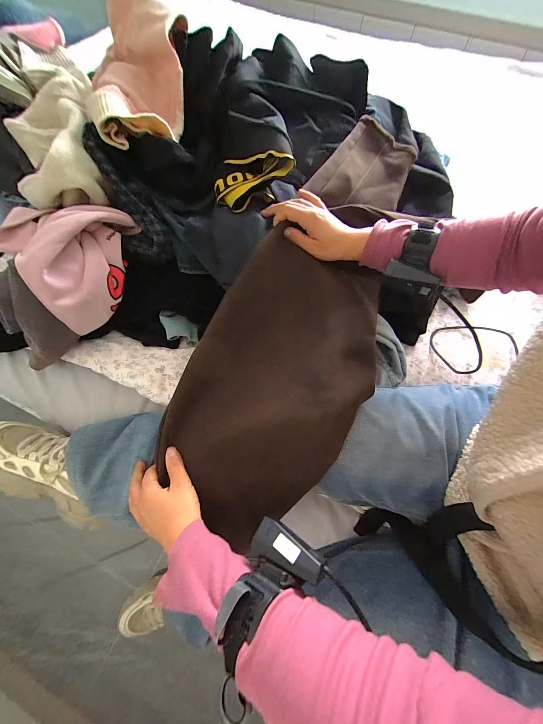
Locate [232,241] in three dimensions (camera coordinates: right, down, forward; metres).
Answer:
(-0.059, -0.182, 0.399)

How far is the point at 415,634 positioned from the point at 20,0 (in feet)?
9.762

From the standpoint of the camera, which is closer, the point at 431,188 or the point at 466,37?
the point at 431,188

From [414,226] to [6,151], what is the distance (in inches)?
29.18

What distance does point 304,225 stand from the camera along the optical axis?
385 millimetres

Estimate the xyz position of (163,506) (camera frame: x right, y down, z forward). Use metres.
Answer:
(-0.123, 0.164, 0.301)

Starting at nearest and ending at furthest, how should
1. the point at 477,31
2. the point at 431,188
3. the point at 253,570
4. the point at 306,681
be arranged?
1. the point at 306,681
2. the point at 253,570
3. the point at 431,188
4. the point at 477,31

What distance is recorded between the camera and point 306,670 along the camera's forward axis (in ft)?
0.563

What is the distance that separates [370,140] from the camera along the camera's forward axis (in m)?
0.557

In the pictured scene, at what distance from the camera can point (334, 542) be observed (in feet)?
1.341

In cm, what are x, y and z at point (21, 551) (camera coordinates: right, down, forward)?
(-71.7, 54.3, 75.8)

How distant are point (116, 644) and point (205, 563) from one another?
2.509 ft

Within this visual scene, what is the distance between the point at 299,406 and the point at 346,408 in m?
0.055

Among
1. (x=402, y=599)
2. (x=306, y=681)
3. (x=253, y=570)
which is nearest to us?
(x=306, y=681)

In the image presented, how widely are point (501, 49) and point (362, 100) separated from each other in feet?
5.443

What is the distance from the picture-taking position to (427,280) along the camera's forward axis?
340 millimetres

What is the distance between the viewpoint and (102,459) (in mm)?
416

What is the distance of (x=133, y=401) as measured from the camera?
0.463 metres

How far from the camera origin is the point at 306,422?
12.28 inches

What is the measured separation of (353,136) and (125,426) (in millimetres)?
714

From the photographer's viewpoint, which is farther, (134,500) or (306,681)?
(134,500)

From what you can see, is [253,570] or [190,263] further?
[190,263]

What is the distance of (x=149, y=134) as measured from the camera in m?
0.379
